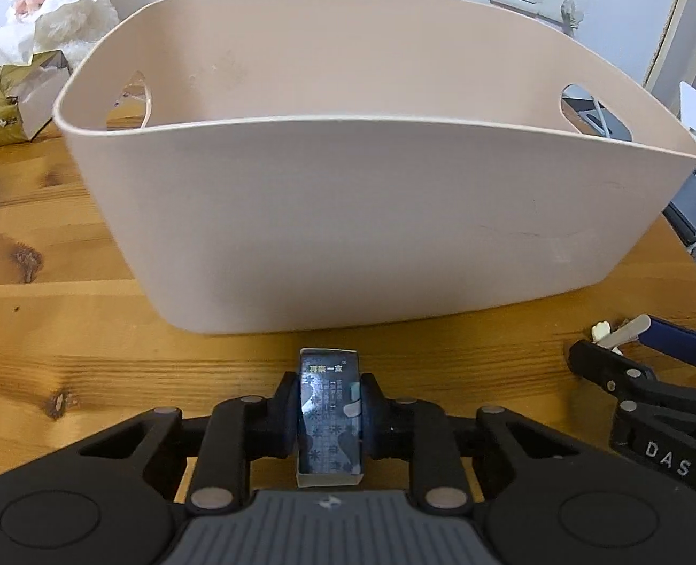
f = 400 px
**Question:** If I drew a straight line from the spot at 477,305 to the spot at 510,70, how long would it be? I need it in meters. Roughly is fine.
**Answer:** 0.22 m

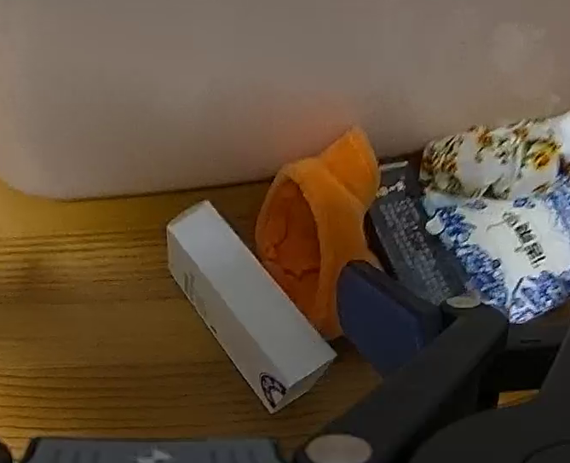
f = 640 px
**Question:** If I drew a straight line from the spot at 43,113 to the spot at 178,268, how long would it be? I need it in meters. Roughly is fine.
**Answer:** 0.06 m

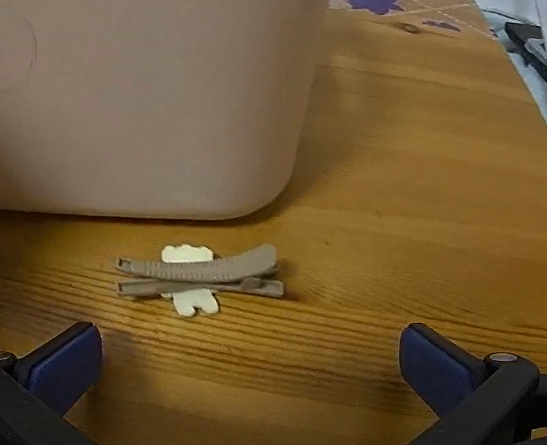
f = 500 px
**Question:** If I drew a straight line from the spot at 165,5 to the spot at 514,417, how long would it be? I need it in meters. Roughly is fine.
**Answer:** 0.12 m

